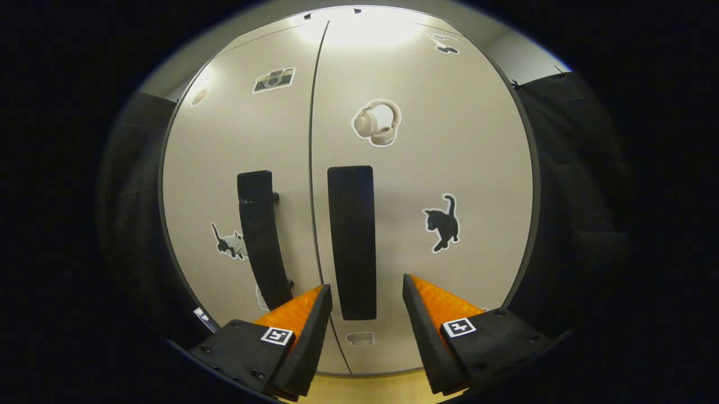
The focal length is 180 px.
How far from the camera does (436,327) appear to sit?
6.8 centimetres

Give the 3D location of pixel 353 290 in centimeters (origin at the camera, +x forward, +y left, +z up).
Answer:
(13.6, 0.6, -8.1)

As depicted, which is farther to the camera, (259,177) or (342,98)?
(342,98)

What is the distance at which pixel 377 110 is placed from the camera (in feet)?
0.503

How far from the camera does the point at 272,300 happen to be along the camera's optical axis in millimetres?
127

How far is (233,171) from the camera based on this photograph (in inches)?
6.29

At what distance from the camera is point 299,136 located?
0.157 m

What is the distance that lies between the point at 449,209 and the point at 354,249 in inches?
4.10

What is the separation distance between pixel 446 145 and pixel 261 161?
18.9 centimetres

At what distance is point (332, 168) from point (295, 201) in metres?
0.064

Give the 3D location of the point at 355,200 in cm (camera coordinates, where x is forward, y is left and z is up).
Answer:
(12.7, 0.4, 0.5)

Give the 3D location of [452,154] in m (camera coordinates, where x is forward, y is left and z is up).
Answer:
(0.157, -0.093, 0.060)

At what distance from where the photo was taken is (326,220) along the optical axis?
166 mm

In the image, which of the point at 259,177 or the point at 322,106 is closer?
the point at 259,177

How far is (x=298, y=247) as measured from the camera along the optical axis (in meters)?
0.170

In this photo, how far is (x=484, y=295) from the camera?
0.591ft

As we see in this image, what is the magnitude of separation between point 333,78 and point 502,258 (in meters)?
0.322

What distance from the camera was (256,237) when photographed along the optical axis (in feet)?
0.390

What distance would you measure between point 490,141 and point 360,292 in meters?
0.224

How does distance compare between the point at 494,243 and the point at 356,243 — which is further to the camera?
the point at 494,243
